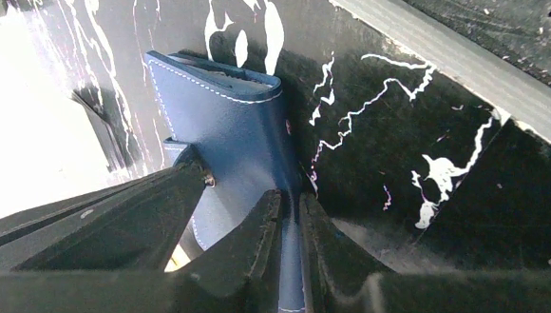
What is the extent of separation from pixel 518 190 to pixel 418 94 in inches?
1.16

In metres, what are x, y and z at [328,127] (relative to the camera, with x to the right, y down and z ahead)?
(0.016, -0.009, 0.123)

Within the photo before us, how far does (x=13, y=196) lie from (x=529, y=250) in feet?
3.168

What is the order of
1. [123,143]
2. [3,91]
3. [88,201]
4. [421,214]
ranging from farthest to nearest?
[3,91]
[123,143]
[88,201]
[421,214]

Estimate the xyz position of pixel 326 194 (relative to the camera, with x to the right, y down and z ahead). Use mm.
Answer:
(17, 13, 140)

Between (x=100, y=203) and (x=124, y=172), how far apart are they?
23.3 cm

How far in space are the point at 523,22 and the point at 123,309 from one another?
0.277 ft

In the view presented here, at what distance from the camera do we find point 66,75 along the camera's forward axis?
0.385 meters

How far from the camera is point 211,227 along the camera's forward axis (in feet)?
0.663

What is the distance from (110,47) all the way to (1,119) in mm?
614

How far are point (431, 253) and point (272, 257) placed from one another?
0.046 meters

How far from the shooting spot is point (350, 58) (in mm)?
103

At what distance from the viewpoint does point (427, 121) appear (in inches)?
3.68

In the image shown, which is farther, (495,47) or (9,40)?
(9,40)

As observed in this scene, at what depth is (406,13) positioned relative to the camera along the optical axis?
94 millimetres

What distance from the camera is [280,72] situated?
0.129 meters

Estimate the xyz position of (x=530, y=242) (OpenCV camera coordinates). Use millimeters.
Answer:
(56, 19, 86)

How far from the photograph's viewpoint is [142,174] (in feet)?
1.073

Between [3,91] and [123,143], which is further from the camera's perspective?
[3,91]

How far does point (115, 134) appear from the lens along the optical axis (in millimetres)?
339

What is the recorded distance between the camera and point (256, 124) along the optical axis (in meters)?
0.130

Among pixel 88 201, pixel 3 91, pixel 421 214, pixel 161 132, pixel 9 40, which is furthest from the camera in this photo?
pixel 3 91

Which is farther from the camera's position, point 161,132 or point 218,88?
point 161,132
